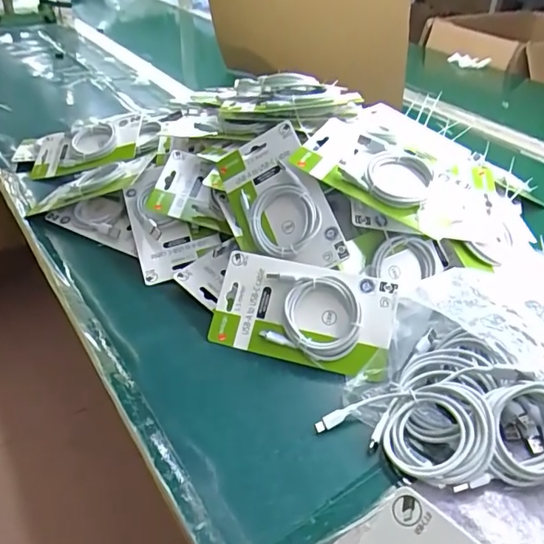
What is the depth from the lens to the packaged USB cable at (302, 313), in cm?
51.9
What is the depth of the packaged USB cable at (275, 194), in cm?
56.6
